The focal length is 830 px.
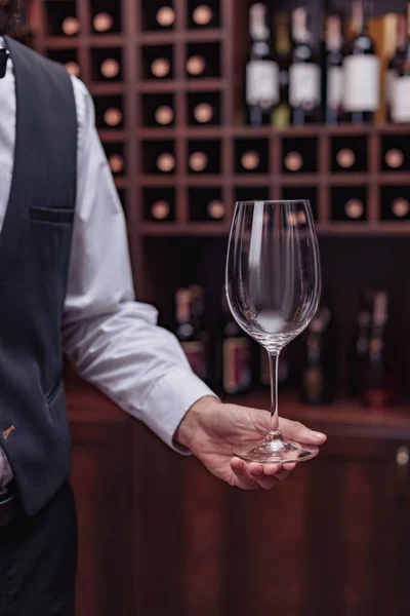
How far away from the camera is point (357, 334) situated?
7.41 feet

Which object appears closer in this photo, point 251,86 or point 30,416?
point 30,416

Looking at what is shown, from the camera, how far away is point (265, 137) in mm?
2066

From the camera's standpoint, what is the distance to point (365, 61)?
195cm

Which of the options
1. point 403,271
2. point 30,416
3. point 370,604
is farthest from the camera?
point 403,271

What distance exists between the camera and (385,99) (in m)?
2.10

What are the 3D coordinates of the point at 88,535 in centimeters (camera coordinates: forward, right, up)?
(205, -29, -56)

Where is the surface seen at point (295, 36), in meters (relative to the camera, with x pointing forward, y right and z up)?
(2.15, 0.24, 0.70)

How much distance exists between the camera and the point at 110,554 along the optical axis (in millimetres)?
2045

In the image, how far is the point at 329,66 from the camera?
7.07ft

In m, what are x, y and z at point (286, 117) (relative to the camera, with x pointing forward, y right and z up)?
(2.15, 0.21, 0.49)

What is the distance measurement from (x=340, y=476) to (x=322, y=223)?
616mm

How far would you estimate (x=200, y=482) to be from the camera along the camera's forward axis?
80.5 inches

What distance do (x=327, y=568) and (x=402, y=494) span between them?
253 millimetres

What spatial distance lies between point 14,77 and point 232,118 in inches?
43.7

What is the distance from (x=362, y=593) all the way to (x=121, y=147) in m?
1.26

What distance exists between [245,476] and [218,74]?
1612 millimetres

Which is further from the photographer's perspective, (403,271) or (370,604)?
(403,271)

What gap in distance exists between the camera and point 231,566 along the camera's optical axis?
203cm

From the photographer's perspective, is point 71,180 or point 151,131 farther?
point 151,131

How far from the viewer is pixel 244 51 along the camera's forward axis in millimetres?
2203

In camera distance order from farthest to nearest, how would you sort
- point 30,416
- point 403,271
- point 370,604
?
point 403,271, point 370,604, point 30,416

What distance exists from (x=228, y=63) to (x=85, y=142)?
3.45 ft
